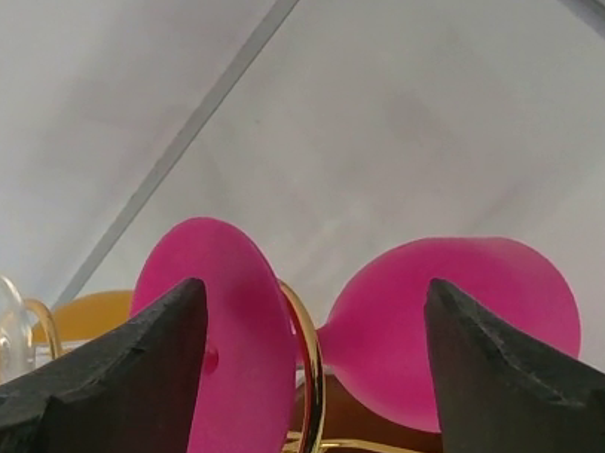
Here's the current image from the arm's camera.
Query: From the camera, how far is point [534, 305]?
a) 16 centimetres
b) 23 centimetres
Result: b
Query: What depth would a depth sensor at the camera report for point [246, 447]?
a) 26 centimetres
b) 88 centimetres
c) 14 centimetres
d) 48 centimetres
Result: c
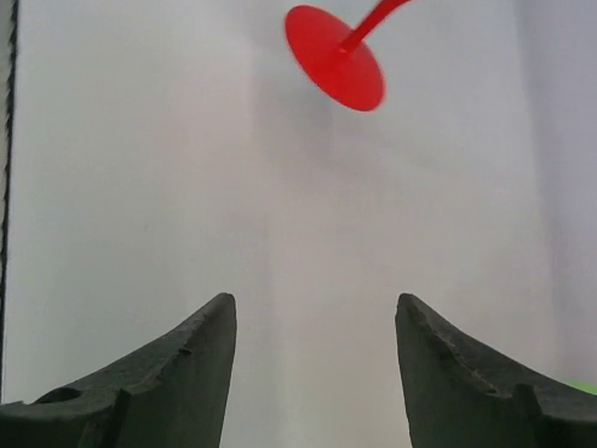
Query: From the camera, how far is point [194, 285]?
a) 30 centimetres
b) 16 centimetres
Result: a
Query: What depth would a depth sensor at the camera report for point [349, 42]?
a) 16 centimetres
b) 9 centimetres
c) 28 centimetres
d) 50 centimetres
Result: c
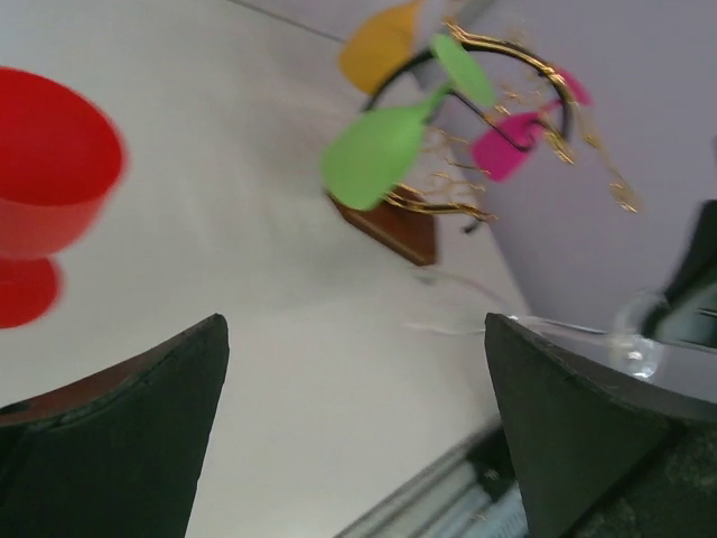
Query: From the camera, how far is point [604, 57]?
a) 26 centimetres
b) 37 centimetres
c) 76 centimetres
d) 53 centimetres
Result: c
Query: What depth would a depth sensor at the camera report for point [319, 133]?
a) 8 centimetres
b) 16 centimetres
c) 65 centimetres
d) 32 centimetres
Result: c
